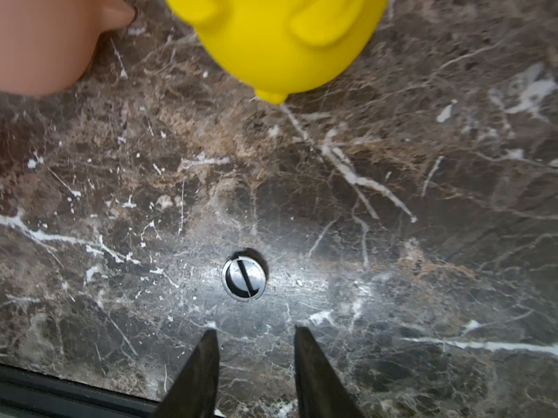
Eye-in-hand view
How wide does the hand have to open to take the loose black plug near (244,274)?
0.040 m
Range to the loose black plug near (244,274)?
0.194 m
